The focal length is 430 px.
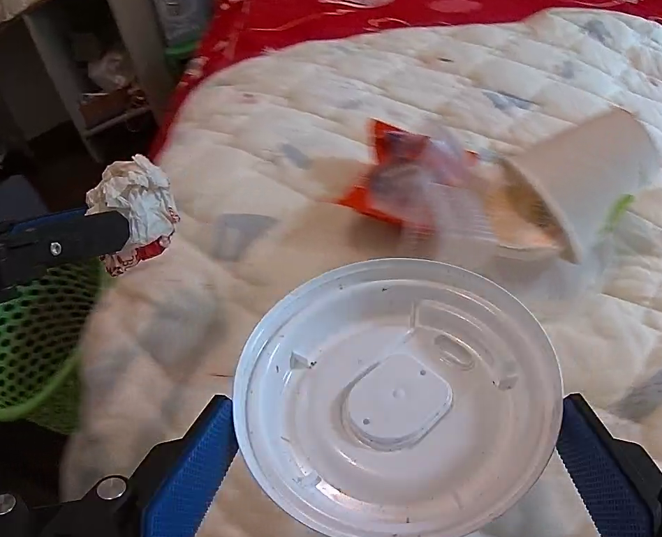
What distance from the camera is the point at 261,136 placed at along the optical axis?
14.66 inches

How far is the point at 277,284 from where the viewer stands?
10.20 inches

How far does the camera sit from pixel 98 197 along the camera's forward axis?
0.183m

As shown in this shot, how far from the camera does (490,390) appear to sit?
0.112 metres

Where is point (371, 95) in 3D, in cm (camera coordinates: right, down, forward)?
(3.7, -17.2, 40.2)

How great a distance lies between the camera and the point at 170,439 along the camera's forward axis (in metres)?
0.202

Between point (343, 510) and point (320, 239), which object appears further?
point (320, 239)

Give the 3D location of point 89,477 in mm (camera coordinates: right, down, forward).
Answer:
(-150, 121, 208)

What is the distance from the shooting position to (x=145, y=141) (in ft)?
5.174

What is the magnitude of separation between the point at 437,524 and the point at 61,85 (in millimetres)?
1823

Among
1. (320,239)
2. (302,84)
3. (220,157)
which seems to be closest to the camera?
(320,239)

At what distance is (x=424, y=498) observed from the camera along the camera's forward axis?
0.322 feet

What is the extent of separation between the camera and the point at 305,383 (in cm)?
12.2

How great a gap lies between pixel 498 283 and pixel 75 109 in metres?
1.765

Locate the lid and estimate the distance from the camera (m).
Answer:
(395, 402), 0.115 m

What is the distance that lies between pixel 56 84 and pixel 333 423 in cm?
176.4

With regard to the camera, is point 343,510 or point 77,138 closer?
point 343,510

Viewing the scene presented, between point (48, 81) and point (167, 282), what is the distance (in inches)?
86.66
